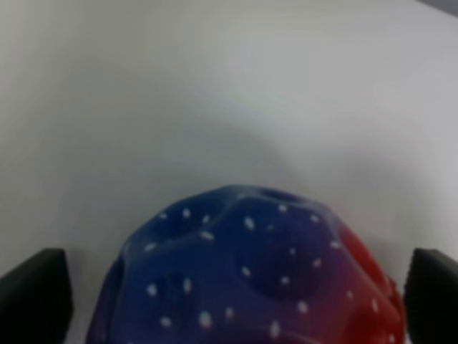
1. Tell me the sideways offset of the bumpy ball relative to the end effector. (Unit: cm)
Right: 0.2 cm.
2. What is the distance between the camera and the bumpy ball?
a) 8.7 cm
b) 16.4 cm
a
